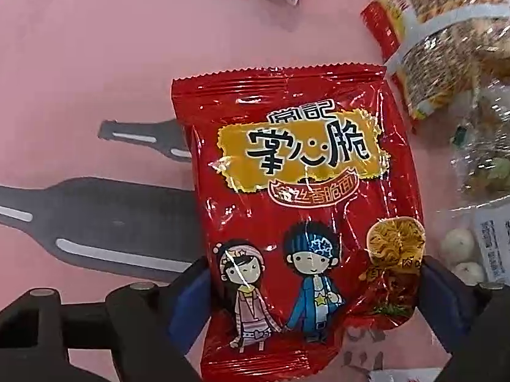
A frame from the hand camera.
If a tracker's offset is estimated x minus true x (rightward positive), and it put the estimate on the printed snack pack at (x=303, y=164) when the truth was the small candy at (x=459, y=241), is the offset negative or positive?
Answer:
Negative.
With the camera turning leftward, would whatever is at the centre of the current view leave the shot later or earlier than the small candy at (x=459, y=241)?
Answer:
Later.
